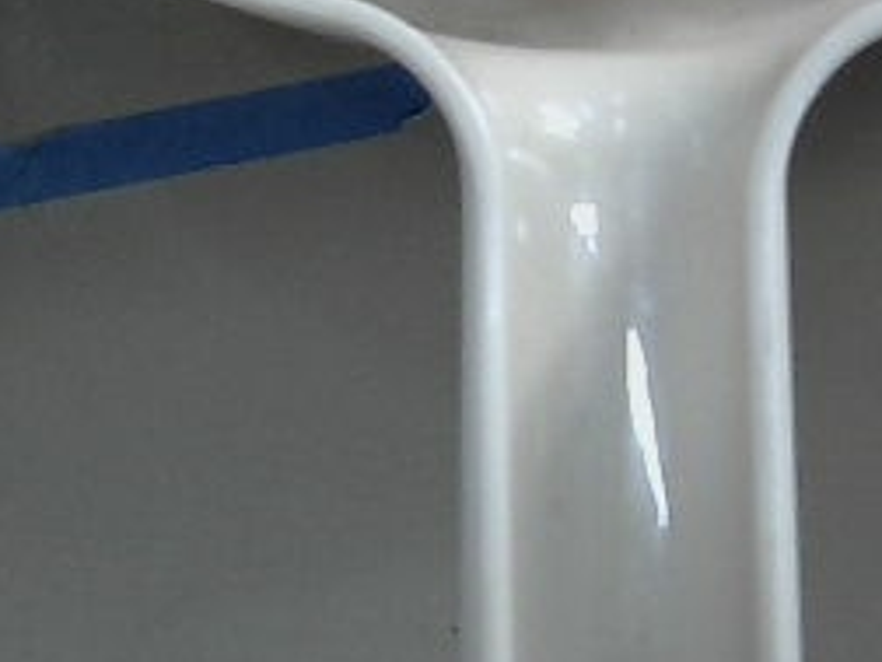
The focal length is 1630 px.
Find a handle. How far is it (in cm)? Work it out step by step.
Position in the image: (635, 600)
Opposite edges: (469, 629), (795, 627)
Size in the image = sqrt((795 - 469)^2 + (629 - 627)^2) = 326 px
Physical size ≈ 2.7 cm
Depth = focal length * physical size / size in the image = 1630 * 2.7 / 326 = 13.5 cm
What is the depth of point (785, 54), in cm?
14.6
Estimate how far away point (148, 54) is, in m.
0.24
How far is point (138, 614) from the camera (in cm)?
25.1
